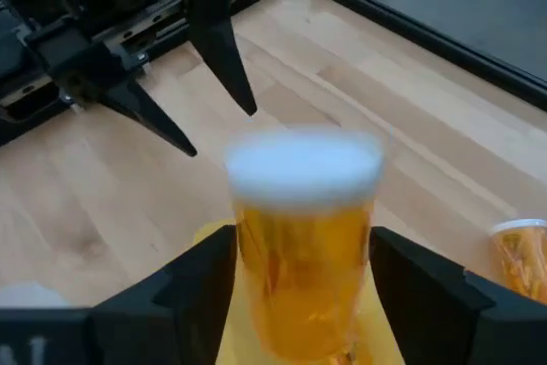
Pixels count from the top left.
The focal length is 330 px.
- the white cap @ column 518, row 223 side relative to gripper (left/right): right
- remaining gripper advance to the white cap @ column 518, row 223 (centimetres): 16.2
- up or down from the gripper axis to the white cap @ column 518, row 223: down
